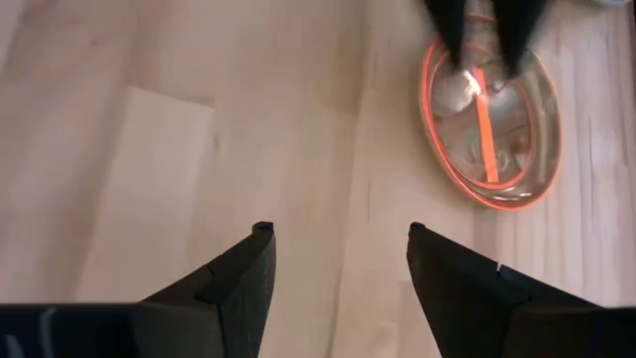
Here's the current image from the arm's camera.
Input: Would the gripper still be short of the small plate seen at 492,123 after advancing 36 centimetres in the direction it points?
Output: no
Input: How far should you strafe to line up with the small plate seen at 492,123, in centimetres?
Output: right 14 centimetres
